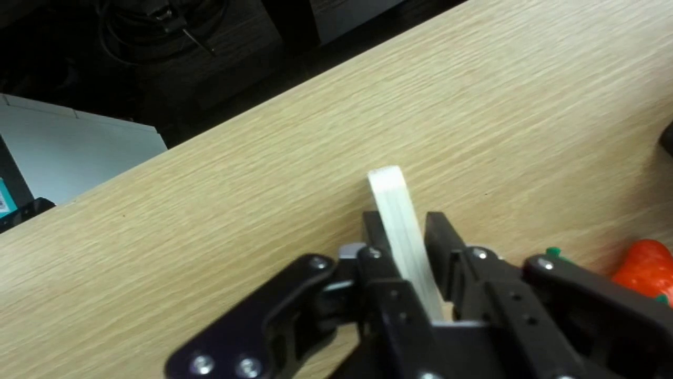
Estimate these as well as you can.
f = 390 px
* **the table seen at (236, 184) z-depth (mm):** 254
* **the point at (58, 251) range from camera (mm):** 263
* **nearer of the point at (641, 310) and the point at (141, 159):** point at (641, 310)
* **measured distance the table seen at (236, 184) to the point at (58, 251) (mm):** 133
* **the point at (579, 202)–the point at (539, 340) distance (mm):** 200
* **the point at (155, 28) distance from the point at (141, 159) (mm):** 582
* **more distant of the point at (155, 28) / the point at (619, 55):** point at (155, 28)
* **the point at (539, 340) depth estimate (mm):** 80
